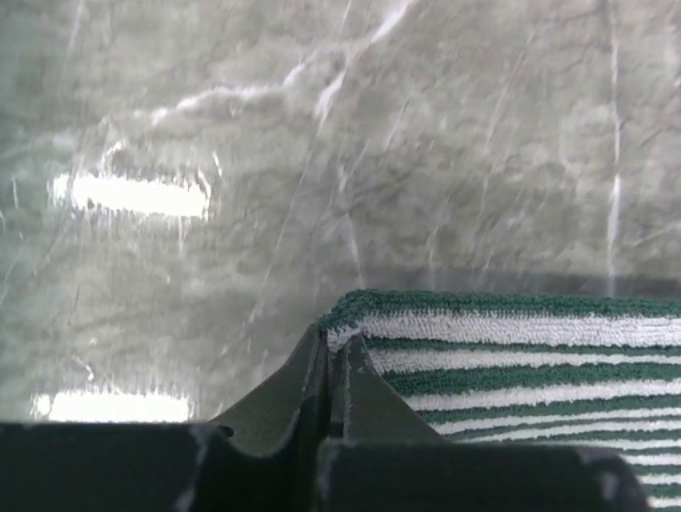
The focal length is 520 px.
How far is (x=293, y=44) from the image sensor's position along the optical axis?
0.209 m

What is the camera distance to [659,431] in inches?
9.49

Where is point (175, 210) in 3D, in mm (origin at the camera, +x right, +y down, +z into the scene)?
(-64, -18, 207)

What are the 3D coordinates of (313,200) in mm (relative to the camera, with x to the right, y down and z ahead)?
(-11, -23, 216)

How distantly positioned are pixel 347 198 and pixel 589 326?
112mm

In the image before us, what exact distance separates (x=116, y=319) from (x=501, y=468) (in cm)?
20.1

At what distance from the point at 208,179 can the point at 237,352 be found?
0.233ft

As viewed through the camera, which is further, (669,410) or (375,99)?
(669,410)

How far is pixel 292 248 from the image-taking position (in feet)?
0.709

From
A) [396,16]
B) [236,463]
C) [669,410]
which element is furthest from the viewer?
[669,410]

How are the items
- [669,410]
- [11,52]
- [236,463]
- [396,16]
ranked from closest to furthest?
1. [236,463]
2. [11,52]
3. [396,16]
4. [669,410]

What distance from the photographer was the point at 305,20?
0.685 ft

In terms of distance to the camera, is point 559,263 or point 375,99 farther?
point 559,263

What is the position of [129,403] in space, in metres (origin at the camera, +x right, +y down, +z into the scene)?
(-0.085, 0.059, 0.210)

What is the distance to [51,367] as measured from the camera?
204mm

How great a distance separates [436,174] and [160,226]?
0.115 metres

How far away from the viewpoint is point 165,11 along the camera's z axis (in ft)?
0.655

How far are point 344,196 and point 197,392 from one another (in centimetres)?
10.1

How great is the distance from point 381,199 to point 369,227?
13 millimetres

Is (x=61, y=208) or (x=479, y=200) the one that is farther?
(x=479, y=200)

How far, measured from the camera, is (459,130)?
224mm

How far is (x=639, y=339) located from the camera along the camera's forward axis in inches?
8.65

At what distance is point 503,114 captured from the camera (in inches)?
8.94
